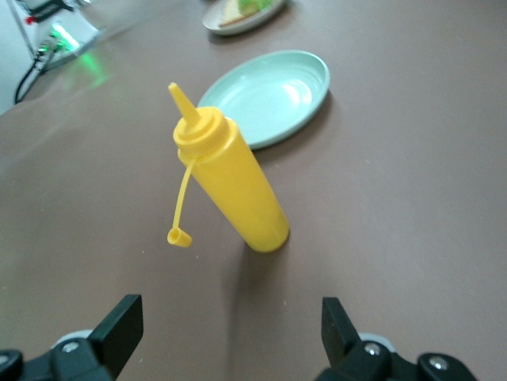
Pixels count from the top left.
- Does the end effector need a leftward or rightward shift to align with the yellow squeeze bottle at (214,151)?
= left
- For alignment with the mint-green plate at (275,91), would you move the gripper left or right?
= right
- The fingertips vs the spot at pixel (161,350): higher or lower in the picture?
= higher
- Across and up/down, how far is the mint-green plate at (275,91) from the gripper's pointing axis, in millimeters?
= 43 right, 172 up
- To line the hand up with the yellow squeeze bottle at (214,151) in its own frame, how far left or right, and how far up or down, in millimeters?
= 16 left, 81 up
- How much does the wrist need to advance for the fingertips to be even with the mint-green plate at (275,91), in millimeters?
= 309
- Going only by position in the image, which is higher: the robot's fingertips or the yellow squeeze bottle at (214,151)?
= the yellow squeeze bottle at (214,151)
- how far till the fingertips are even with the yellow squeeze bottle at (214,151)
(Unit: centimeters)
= 4.8
